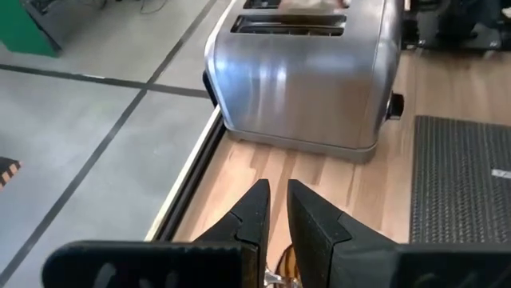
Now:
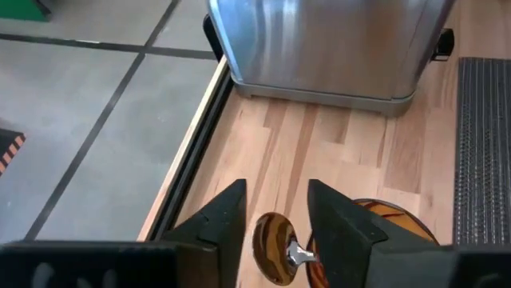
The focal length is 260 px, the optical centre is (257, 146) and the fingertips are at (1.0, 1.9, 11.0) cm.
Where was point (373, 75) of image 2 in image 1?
[340, 129]
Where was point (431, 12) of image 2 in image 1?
[378, 85]
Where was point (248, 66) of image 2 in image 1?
[240, 116]
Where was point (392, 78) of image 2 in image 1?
[356, 131]
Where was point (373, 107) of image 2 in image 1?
[343, 155]
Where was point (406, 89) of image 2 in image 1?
[368, 141]
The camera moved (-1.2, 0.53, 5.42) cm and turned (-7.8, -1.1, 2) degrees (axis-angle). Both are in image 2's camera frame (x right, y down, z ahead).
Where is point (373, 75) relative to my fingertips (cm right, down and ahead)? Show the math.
In image 1: (340, 129)
Lens distortion: small
Corrected for the turn = (340, 129) rotated by (7.8, 1.1, -2) degrees = (346, 90)
Shift in x = 346 - 373 = -27 px
Pixels from centre = 346 - 257 = 89 px
Depth = (focal length · move right - pixels from centre · move ahead) / shift = (260 · (-1.2) - 89 · 5.42) / (-27) = (-312 - 482.38) / (-27) = -794.38 / (-27) = 29.4 cm
Right of the camera ≈ 13.3 cm
Down from the camera ≈ -8.1 cm
From the fingertips = (right, down, depth) - fingertips = (13.3, -8.1, 29.4) - (1.0, 1.9, 11.0) = (12.3, -10.0, 18.4) cm
Between the fingers? no
